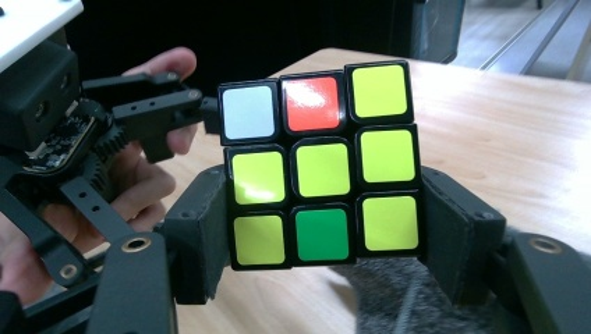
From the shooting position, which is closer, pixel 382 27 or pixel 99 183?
pixel 99 183

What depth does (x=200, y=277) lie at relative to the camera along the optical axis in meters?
0.072

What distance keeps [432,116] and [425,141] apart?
0.057 metres

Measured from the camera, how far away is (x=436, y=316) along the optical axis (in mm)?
166

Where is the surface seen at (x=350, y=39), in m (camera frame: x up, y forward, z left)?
(0.594, 1.410, -0.260)

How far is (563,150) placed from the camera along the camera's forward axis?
310 millimetres

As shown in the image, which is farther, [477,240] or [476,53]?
[476,53]

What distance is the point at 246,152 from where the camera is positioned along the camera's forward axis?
0.093 meters

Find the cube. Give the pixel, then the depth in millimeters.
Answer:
[321,167], 91 millimeters

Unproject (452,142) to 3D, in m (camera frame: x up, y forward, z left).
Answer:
(0.028, 0.349, -0.182)

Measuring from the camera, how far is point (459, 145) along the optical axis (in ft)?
1.131

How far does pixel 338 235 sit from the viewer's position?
9.1 centimetres

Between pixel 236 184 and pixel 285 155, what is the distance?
1.7cm

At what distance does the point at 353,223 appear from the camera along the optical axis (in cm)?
9.1

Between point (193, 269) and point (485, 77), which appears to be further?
point (485, 77)

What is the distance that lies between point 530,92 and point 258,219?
46.4 centimetres

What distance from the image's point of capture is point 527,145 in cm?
32.6

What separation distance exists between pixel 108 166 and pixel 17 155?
40mm
